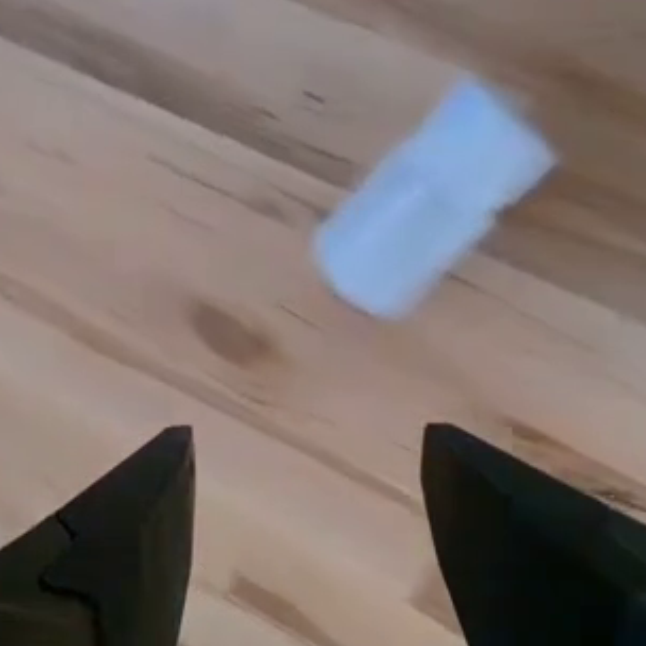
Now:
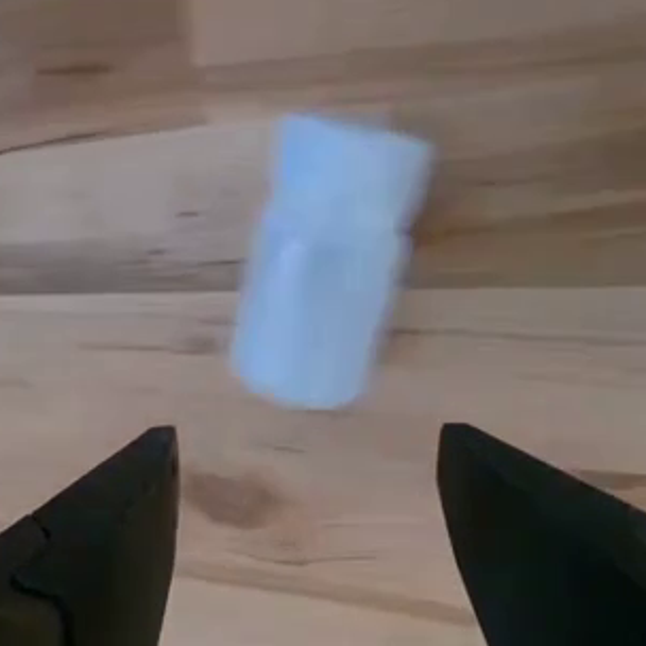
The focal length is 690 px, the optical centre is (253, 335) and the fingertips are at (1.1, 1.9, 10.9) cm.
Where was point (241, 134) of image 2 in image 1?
[398, 58]
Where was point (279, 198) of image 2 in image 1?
[423, 144]
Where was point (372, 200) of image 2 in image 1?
[493, 185]
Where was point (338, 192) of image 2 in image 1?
[474, 168]
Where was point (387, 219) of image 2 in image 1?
[499, 203]
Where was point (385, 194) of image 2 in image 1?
[504, 184]
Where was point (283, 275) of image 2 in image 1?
[395, 208]
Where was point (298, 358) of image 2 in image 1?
[376, 271]
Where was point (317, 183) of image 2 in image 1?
[465, 153]
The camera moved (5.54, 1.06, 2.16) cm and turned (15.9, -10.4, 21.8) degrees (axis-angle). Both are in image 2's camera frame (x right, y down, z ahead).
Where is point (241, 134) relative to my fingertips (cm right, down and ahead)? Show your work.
In image 1: (398, 58)
Lens distortion: small
Without the rotation = (398, 58) rotated by (-15.9, 10.4, -21.8) degrees = (439, 197)
Shift in x = 439 - 241 = 198 px
Pixels from centre = 439 - 253 = 186 px
Depth = (focal length * move right - pixels from centre * move ahead) / shift = (690 * 5.54 - 186 * 2.16) / 198 = (3822.6 - 401.76) / 198 = 3420.84 / 198 = 17.3 cm
Right of the camera = (x - centre x) * depth / focal length = (241 - 253) * 17.3 / 690 = -0.3 cm
Down from the camera = (y - centre y) * depth / focal length = (134 - 335) * 17.3 / 690 = -5.0 cm
From the fingertips = (right, down, depth) - fingertips = (-0.3, -5.0, 17.3) - (1.1, 1.9, 10.9) = (-1.4, -6.9, 6.4) cm
Would the fingertips close on that exact spot? no
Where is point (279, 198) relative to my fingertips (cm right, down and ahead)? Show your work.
In image 1: (423, 144)
Lens distortion: small
Without the rotation = (423, 144) rotated by (-15.9, 10.4, -21.8) degrees = (499, 259)
Shift in x = 499 - 279 = 220 px
Pixels from centre = 499 - 253 = 246 px
Depth = (focal length * move right - pixels from centre * move ahead) / shift = (690 * 5.54 - 246 * 2.16) / 220 = (3822.6 - 531.36) / 220 = 3291.24 / 220 = 15.0 cm
Right of the camera = (x - centre x) * depth / focal length = (279 - 253) * 15.0 / 690 = 0.6 cm
Down from the camera = (y - centre y) * depth / focal length = (198 - 335) * 15.0 / 690 = -3.0 cm
From the fingertips = (right, down, depth) - fingertips = (0.6, -3.0, 15.0) - (1.1, 1.9, 10.9) = (-0.5, -4.9, 4.1) cm
Would the fingertips close on that exact spot? no
